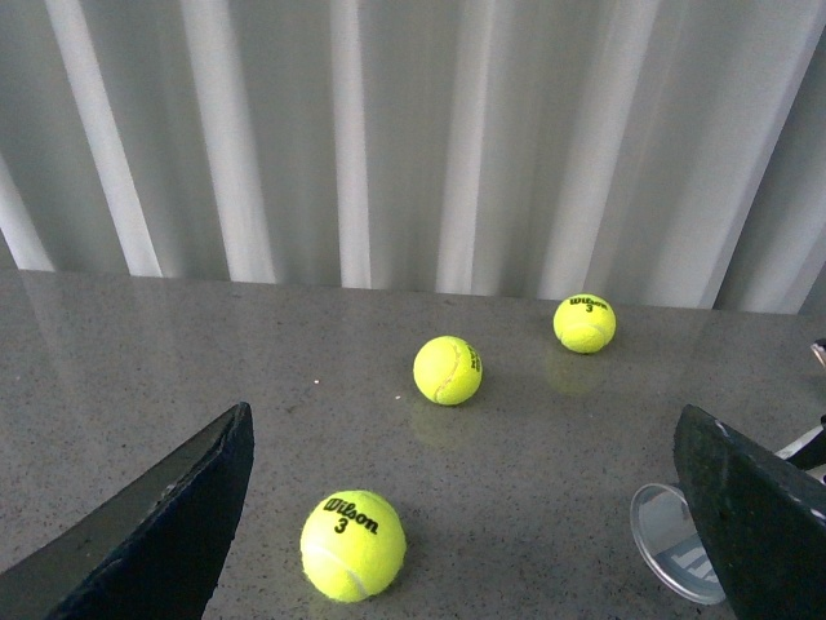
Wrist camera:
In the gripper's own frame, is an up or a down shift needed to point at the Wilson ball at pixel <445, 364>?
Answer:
down
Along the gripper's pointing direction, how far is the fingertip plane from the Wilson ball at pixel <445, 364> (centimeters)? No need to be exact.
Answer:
32
